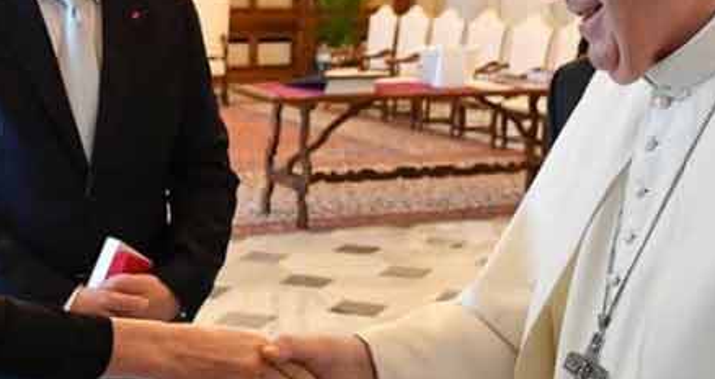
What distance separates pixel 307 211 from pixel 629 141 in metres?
5.53

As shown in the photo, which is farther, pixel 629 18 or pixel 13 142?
pixel 13 142

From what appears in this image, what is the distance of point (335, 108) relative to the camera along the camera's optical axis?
38.0 ft

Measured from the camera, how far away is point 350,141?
9.63m

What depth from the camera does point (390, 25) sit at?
40.5ft

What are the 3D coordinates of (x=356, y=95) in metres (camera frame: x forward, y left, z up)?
(7.21, 0.01, 0.56)

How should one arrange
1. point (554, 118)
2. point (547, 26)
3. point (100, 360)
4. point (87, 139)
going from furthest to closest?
point (547, 26) > point (554, 118) > point (87, 139) > point (100, 360)

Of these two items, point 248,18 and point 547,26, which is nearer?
point 547,26

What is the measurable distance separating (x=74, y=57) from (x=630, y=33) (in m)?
0.95

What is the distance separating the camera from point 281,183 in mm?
7722

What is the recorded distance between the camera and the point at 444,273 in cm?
624

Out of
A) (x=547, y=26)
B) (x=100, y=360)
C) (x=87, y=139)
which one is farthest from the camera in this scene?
(x=547, y=26)

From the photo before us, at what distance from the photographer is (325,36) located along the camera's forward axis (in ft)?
44.4

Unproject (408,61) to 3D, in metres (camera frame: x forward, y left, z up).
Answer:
(11.50, -0.48, 1.22)

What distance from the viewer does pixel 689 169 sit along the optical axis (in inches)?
65.8

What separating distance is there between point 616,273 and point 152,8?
93 centimetres

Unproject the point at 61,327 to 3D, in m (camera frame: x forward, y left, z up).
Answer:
(1.40, 0.35, -0.16)

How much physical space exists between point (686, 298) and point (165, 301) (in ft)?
2.68

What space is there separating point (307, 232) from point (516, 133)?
13.5 ft

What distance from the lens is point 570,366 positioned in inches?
69.4

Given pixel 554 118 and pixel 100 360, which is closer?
pixel 100 360

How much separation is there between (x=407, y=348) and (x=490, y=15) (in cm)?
970

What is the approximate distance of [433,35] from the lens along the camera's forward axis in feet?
38.4
